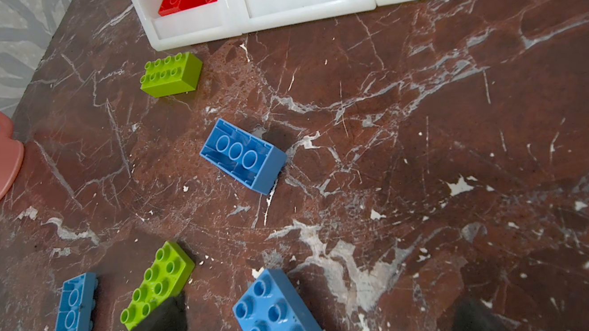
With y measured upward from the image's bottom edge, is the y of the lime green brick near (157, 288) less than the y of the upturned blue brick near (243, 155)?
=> yes
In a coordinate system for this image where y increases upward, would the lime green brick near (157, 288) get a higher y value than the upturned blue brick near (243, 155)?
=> no
